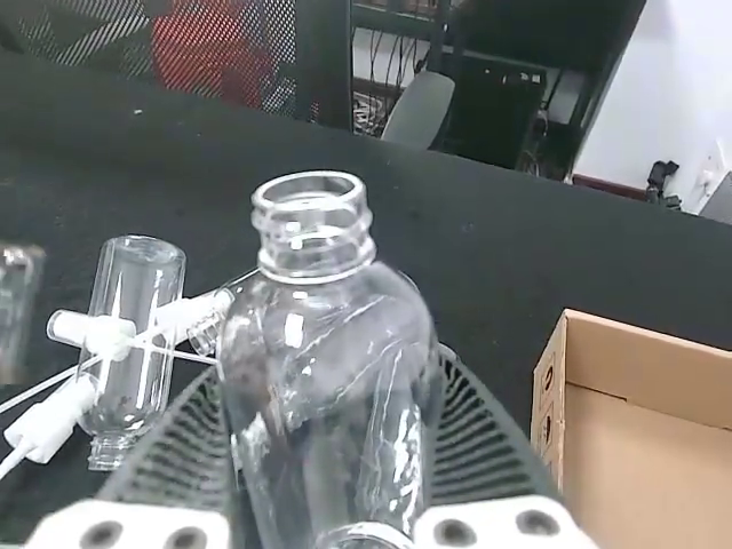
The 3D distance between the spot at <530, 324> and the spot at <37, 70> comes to 520 mm.
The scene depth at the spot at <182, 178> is 392 mm.
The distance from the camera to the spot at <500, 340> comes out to 301 mm.
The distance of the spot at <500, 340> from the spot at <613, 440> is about 76 mm.
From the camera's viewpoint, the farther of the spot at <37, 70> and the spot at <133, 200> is the spot at <37, 70>.
